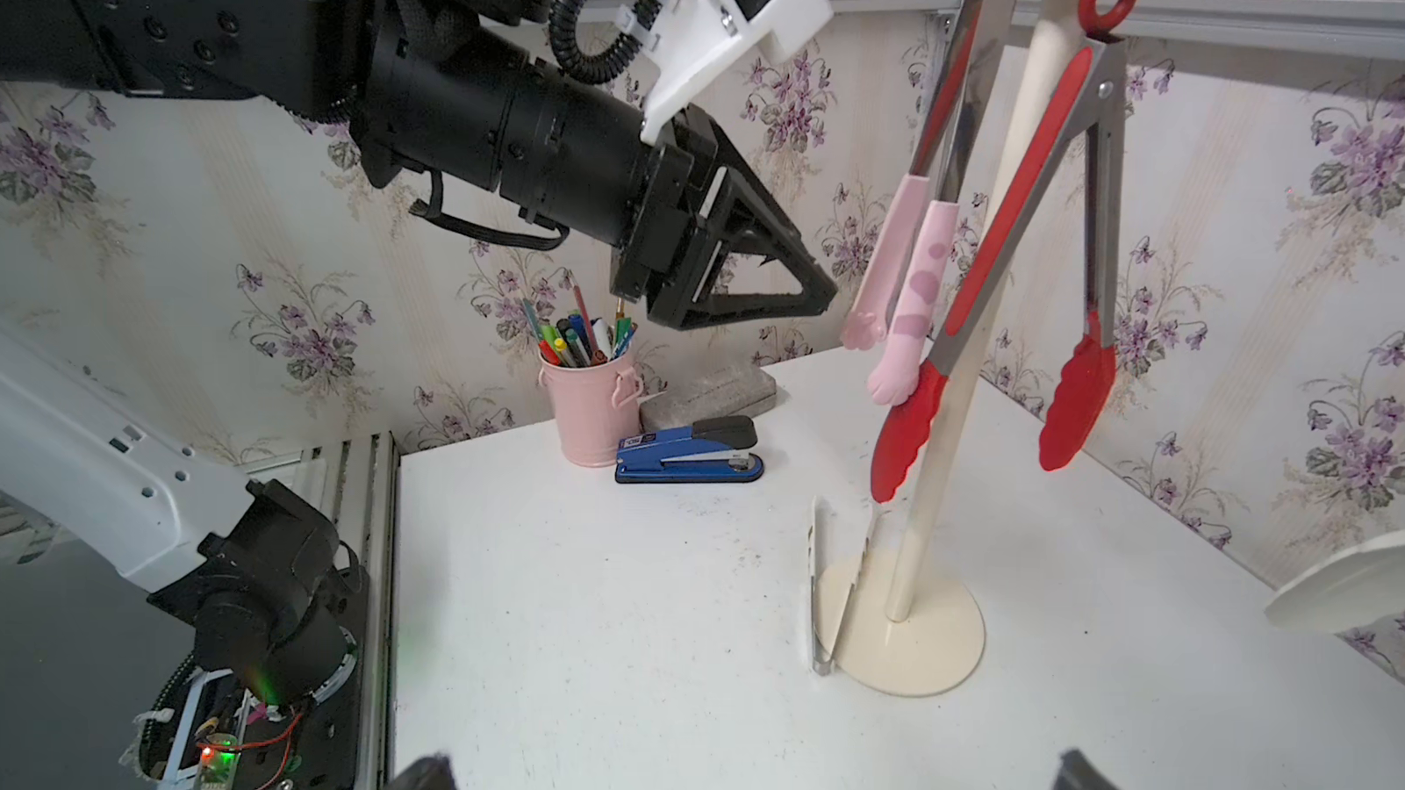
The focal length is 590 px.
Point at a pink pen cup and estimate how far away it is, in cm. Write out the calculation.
Location: (591, 396)
Endpoints: (589, 366), (595, 466)
Size in the image = √((595 − 589)² + (466 − 366)²) = 100 px
True size ≈ 10.8 cm
Depth = focal length × true size ÷ size in the image = 590 × 10.8 ÷ 100 = 63.7 cm
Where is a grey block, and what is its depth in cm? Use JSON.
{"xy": [738, 391], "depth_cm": 70.1}
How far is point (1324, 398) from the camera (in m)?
0.500
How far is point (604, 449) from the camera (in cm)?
63.2
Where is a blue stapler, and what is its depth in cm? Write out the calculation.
Location: (703, 450)
Endpoints: (618, 449), (749, 448)
Size in the image = √((749 − 618)² + (449 − 448)²) = 131 px
True size ≈ 13.5 cm
Depth = focal length × true size ÷ size in the image = 590 × 13.5 ÷ 131 = 60.8 cm
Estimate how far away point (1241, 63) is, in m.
0.494
